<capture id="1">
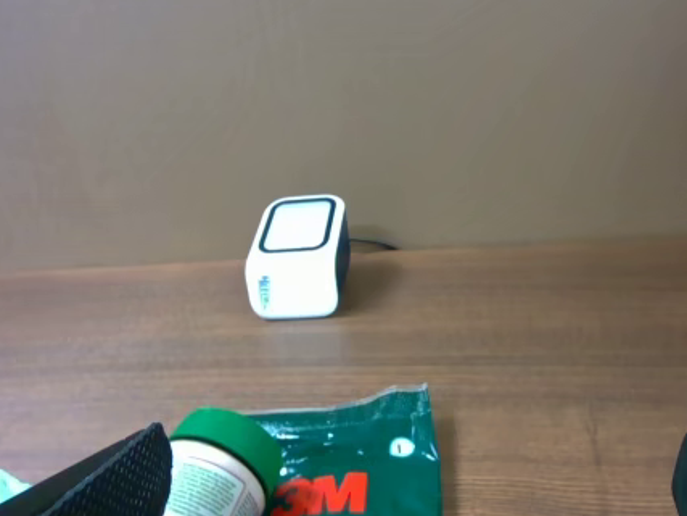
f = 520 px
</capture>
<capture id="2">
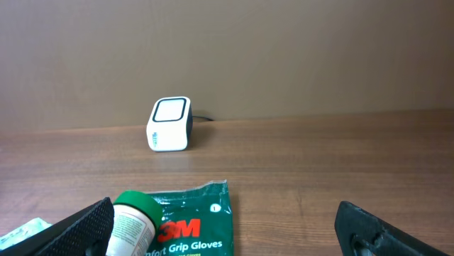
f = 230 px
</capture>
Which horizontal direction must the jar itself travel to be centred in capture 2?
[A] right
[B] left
A
